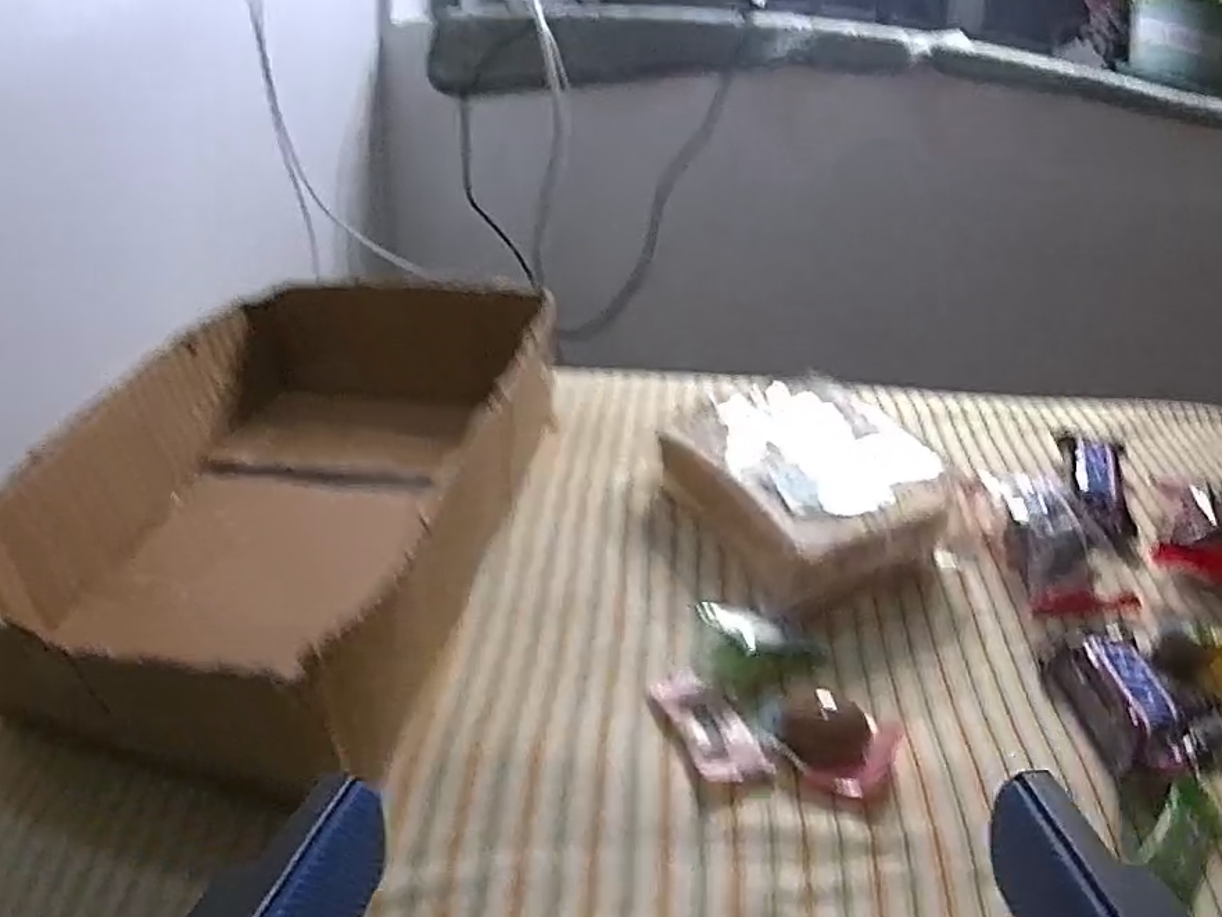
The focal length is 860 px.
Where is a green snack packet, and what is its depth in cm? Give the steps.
Position in the image: (746, 655)
Opposite edges: (699, 644), (810, 668)
Size in pixels = sqrt((810 - 699)^2 + (668 - 644)^2) = 114 px
True size ≈ 3.9 cm
Depth = focal length * true size / size in pixels = 860 * 3.9 / 114 = 29.4 cm
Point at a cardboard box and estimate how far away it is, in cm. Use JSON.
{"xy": [230, 568], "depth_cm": 30.0}
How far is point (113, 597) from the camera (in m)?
0.278
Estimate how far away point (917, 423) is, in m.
0.428
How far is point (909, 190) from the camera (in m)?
0.697
